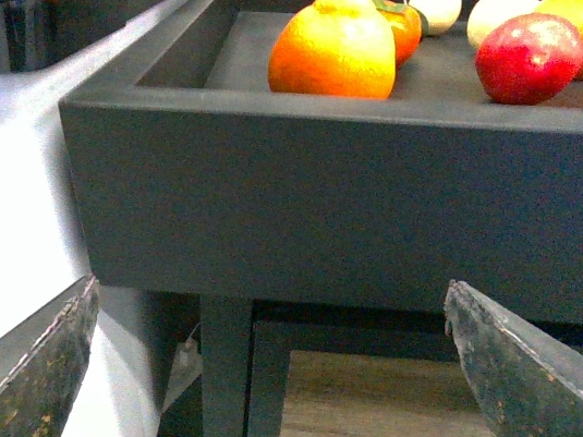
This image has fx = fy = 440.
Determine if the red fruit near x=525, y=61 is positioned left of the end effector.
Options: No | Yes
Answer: No
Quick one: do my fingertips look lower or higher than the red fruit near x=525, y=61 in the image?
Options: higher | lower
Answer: lower
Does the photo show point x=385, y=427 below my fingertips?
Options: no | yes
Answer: yes
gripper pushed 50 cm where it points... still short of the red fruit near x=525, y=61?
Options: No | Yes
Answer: No
